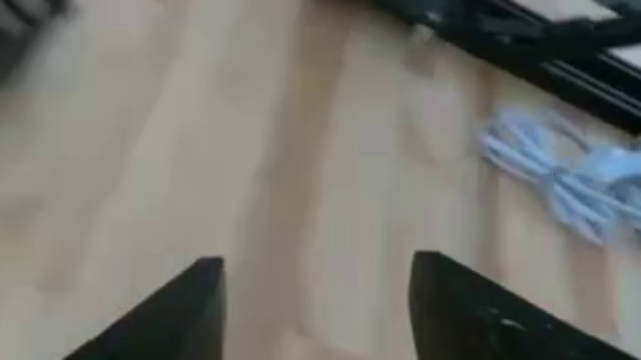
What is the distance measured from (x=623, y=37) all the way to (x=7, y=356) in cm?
48.4

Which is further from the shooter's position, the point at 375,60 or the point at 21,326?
the point at 375,60

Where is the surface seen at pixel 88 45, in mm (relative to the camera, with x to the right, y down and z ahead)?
(-137, -79, 378)

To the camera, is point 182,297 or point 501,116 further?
point 501,116

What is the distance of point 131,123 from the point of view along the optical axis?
36.1cm

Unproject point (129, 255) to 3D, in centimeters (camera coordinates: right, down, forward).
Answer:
(-9.4, 3.7, 31.7)

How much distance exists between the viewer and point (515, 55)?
1.799 ft

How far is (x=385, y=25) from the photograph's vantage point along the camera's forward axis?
519mm

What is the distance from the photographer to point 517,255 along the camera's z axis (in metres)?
0.44

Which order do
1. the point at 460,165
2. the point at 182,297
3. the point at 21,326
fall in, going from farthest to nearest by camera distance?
the point at 460,165 → the point at 21,326 → the point at 182,297

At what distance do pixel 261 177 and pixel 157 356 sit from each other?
315mm

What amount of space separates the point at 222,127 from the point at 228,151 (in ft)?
0.06

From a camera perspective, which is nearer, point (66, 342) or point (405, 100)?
point (66, 342)

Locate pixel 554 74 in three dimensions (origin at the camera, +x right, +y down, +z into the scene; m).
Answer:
(0.190, -0.087, 0.557)

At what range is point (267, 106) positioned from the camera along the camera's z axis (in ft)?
1.36

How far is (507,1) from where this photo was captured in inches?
22.72

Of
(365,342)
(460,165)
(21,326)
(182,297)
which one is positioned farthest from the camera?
(460,165)

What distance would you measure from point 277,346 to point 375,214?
0.11 m

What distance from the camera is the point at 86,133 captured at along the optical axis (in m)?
0.34

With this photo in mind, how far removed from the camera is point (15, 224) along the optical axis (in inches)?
11.77

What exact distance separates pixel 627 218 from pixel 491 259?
141 mm

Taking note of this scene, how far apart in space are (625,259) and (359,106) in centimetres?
22.3

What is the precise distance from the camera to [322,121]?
43.1cm
